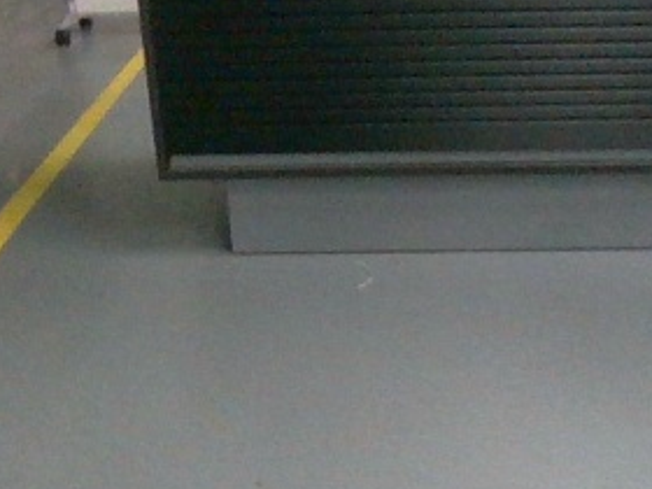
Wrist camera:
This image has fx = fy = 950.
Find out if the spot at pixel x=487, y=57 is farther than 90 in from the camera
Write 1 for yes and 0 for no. 0
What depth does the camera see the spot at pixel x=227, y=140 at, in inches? 57.1 in
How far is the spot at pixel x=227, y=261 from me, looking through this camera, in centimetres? 158.6 cm
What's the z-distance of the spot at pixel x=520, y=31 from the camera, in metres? 1.371 m
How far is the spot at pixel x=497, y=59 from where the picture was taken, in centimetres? 138.7 cm
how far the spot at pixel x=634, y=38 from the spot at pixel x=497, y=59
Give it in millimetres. 196 mm
